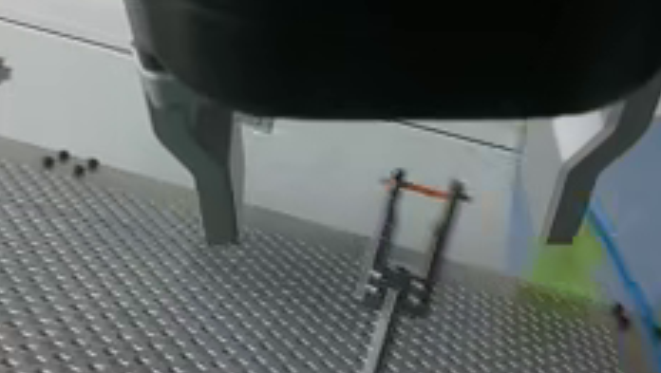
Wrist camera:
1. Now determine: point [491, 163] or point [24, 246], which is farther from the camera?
point [491, 163]
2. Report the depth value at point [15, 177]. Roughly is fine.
approximately 0.73 m
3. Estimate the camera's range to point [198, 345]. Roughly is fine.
approximately 0.53 m
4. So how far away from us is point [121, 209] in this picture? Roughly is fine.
approximately 0.72 m
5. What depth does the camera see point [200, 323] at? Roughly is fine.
approximately 0.56 m
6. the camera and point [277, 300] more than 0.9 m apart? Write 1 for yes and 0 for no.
0
